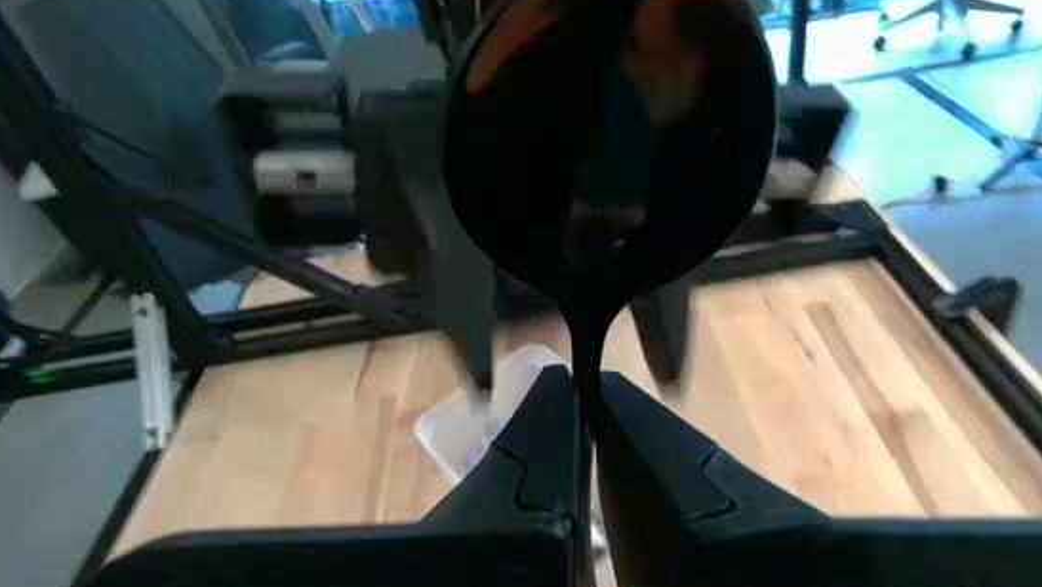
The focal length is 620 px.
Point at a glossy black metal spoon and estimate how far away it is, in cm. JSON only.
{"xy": [614, 100], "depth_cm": 9.2}
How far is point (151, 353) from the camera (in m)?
0.612
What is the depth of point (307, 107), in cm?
17.7
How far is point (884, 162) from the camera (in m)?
2.295
